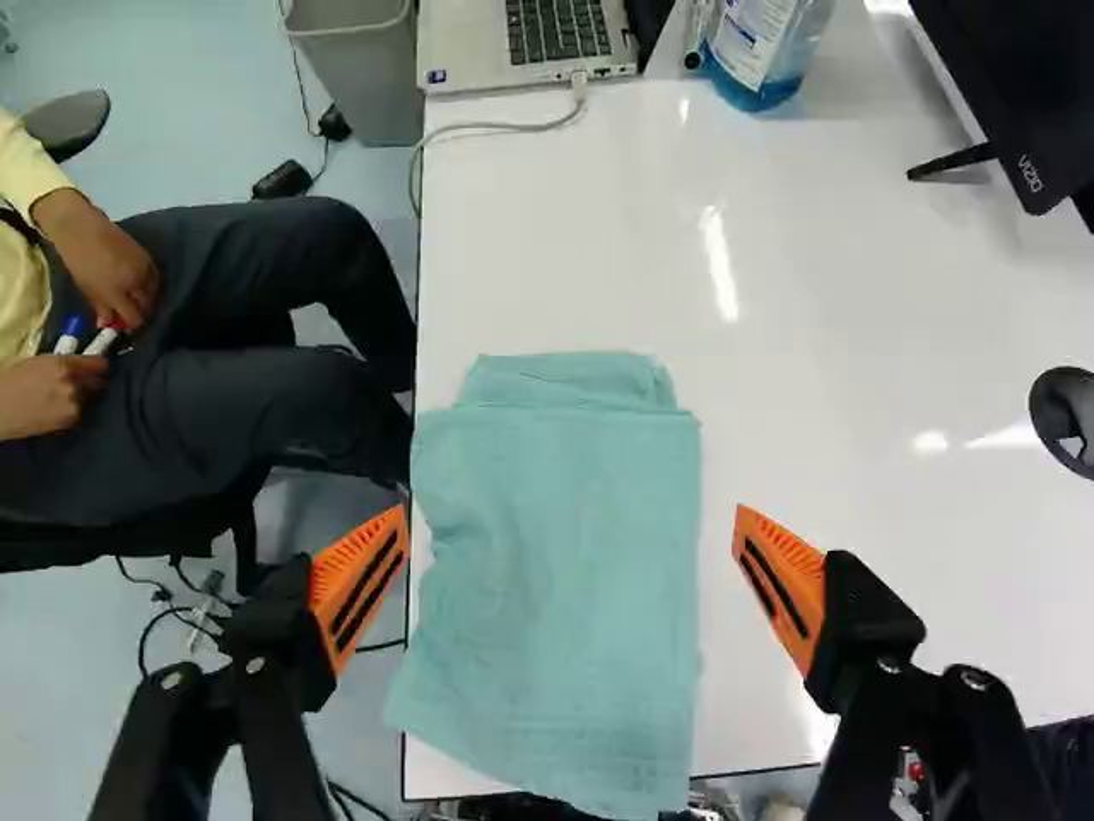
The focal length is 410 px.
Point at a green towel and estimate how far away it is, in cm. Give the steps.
Location: (573, 548)
Endpoints: (534, 792), (570, 352)
Size in the image = sqrt((570 - 534)**2 + (792 - 352)**2) = 441 px
Physical size ~ 27.2 cm
Depth = focal length * physical size / size in the image = 410 * 27.2 / 441 = 25.3 cm
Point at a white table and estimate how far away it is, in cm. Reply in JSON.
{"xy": [855, 411], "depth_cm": 30.0}
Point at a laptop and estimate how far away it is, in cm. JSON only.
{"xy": [547, 38], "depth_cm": 41.5}
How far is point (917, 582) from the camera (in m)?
0.26
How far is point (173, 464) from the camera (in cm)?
49.3
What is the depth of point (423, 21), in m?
0.43
